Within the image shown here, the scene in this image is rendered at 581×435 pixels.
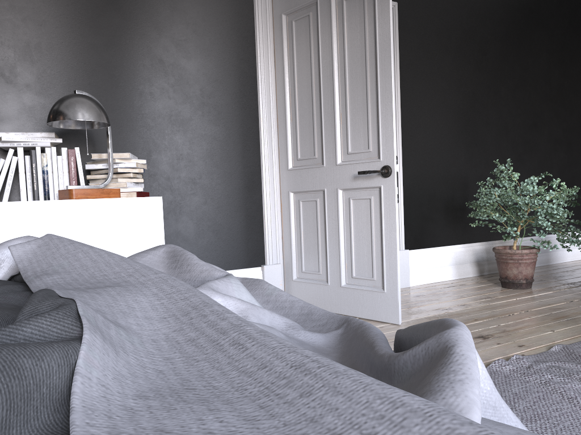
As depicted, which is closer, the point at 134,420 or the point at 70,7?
the point at 134,420

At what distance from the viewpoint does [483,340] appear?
9.26ft

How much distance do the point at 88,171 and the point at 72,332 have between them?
3.08 meters

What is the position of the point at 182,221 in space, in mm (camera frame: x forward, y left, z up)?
(3577, 765, 41)

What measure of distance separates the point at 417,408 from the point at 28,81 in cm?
341

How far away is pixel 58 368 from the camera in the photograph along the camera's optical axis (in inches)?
13.7

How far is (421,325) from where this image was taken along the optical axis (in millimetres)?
631

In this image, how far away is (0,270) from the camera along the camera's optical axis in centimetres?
118

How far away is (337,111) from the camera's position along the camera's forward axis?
3.48 meters

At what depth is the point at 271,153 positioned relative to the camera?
3.89 m

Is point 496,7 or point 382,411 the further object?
point 496,7

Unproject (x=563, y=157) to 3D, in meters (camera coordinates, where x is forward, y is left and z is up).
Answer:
(5.65, -3.07, 0.79)

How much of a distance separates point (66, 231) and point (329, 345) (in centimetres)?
221

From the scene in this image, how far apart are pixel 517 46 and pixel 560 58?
72cm

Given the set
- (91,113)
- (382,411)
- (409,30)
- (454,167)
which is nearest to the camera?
(382,411)

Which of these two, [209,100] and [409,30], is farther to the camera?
[409,30]

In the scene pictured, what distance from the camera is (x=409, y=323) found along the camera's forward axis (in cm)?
327

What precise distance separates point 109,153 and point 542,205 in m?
3.26

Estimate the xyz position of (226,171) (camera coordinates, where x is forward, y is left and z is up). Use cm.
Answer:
(372, 48, 41)

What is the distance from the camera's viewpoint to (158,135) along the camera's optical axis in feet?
11.4

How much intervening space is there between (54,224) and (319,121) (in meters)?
1.91

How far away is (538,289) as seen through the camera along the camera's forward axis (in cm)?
420

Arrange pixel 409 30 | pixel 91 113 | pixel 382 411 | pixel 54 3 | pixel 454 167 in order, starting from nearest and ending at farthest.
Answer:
pixel 382 411, pixel 91 113, pixel 54 3, pixel 409 30, pixel 454 167
